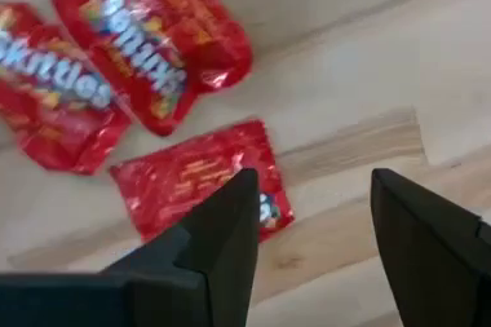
Give me the side offset to the red sweet packet located at [35, 82], measured from the fingertips.
left: 11.8 centimetres
How far in front of the end effector tip, along its axis, is the red sweet packet located at [35, 82]?
8.1 centimetres
how far up or down should you move the gripper, in its own frame, to line up on the red sweet packet located at [35, 82]?
up: 0.5 centimetres
